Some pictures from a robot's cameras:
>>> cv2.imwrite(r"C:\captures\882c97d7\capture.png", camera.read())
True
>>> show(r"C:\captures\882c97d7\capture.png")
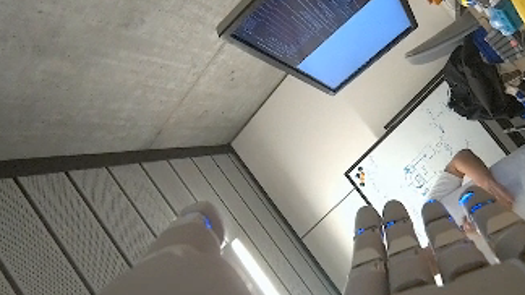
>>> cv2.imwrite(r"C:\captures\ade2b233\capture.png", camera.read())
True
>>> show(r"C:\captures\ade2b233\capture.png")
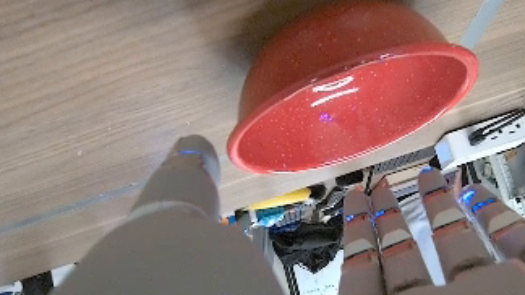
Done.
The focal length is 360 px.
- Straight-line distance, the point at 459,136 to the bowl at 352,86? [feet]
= 1
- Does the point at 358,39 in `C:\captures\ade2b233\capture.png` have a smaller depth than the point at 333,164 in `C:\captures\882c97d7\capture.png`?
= Yes.
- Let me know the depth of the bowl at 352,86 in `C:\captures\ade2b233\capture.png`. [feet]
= 1
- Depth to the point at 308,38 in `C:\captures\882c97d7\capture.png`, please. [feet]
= 3
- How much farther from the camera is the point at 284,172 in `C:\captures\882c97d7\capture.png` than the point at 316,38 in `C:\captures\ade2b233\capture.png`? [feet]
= 8
